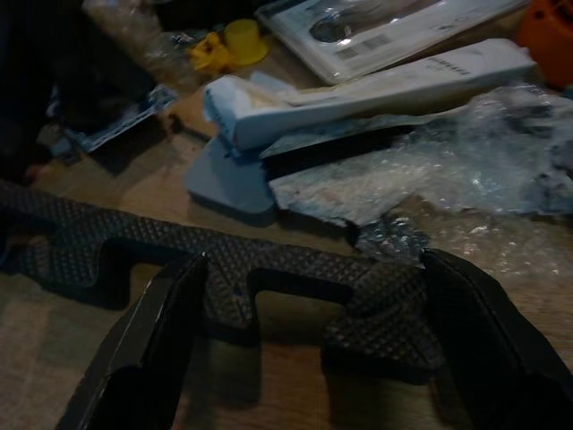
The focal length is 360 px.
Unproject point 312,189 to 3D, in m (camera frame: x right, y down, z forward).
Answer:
(0.009, -0.008, 0.127)

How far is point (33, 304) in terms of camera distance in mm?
138

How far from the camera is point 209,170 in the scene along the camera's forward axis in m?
0.153

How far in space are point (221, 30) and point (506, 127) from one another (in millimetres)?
175

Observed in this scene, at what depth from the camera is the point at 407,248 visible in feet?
0.385

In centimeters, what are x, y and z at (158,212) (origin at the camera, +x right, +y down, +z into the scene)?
(-5.5, 0.0, 15.8)

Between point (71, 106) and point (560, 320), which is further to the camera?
point (71, 106)

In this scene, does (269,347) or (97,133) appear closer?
(269,347)

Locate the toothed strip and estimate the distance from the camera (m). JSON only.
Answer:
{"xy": [268, 279], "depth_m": 0.111}

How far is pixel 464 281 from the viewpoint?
3.24 inches

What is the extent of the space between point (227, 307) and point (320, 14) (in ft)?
0.581

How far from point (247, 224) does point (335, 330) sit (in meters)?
0.067

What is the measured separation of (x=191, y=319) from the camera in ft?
0.296

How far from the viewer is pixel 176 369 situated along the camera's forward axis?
79mm

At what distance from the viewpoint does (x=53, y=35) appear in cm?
15.3

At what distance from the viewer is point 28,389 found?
0.390 feet

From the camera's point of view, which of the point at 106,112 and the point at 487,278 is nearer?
the point at 487,278

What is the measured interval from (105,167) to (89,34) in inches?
2.41
